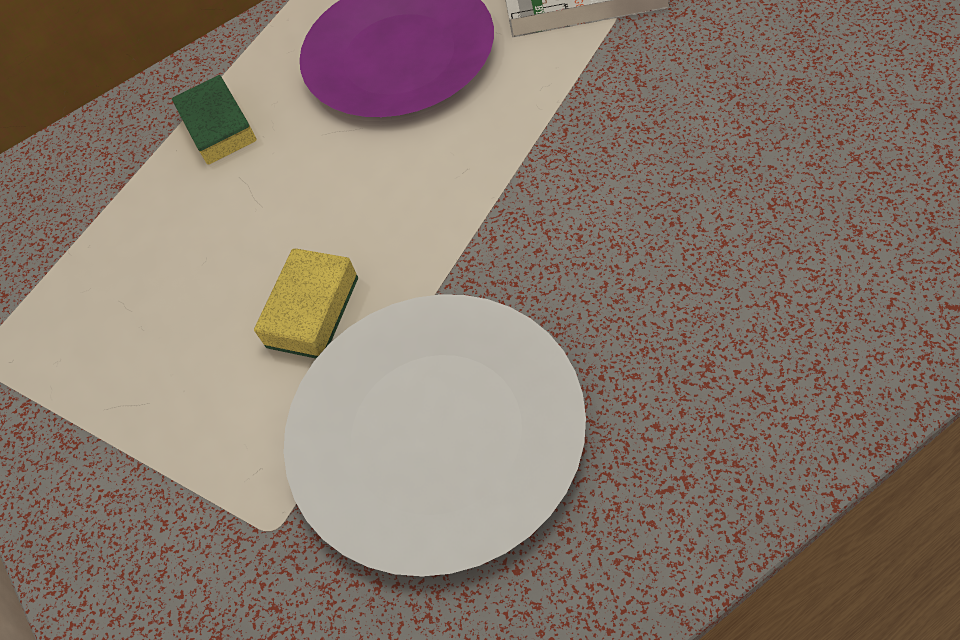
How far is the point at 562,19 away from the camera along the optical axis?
1060 mm

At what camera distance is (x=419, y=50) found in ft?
3.538

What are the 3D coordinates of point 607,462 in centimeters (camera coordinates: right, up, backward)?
(10.9, -12.2, -78.7)

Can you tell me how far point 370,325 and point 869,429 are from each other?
450mm

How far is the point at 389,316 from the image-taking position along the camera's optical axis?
34.36 inches

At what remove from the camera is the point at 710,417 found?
0.794 meters

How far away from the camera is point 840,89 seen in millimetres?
963

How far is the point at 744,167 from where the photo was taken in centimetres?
92.8

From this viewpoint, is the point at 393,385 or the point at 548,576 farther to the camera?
the point at 393,385

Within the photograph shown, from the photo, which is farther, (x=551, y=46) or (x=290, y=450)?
(x=551, y=46)

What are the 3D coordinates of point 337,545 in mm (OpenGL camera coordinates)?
(-118, -186, -760)

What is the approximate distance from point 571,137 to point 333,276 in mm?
300

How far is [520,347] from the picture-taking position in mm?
840

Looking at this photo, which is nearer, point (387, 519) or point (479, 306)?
point (387, 519)

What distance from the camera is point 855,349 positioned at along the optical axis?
2.649 ft

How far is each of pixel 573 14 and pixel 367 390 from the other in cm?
51.0

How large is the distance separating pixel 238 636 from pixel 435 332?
313 mm
